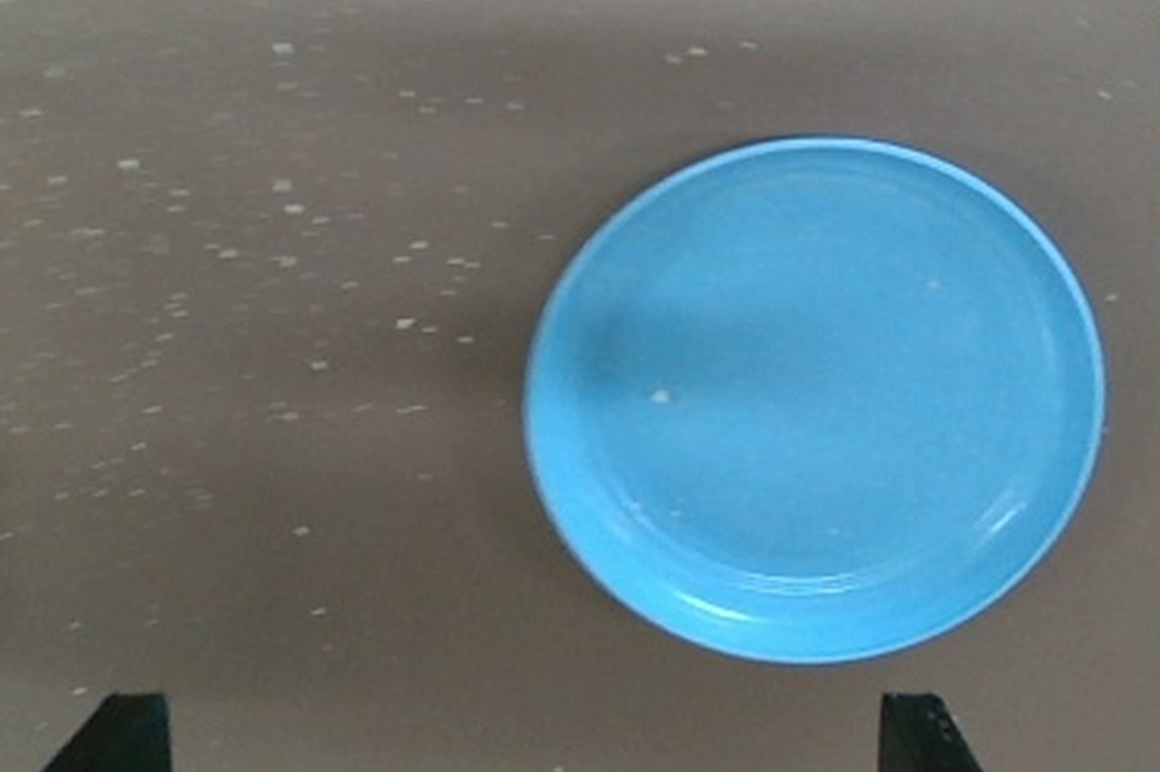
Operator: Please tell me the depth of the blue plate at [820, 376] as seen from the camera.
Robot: The blue plate at [820, 376] appears at a camera distance of 16.9 in.
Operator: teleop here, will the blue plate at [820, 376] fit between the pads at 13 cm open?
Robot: No.
